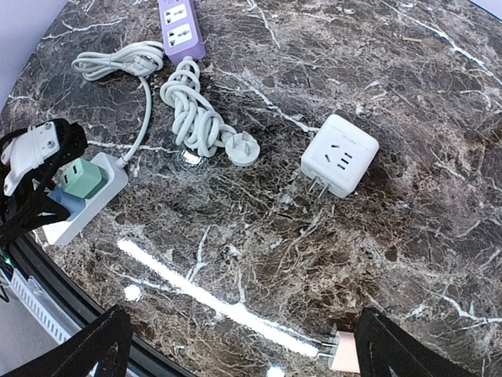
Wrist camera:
**Is the white power strip located at column 60, row 233 to the right of the purple power strip located at column 182, row 35 or to the left of it, in the image?**
Left

**Assume the plug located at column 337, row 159 stays where it is. Does the gripper need to move right to align with it?**
Yes

**moving the gripper 80 cm forward: do the fingertips end up short of the purple power strip located at column 182, row 35?**
No

**Say the robot moves its gripper 9.5 cm forward in the direction it's pointing. Would the fingertips end up past where they'd be level with the plug?**
No

**Would the fingertips end up beyond the white power strip located at column 60, row 233 if the gripper moved forward exactly 50 cm?**
Yes

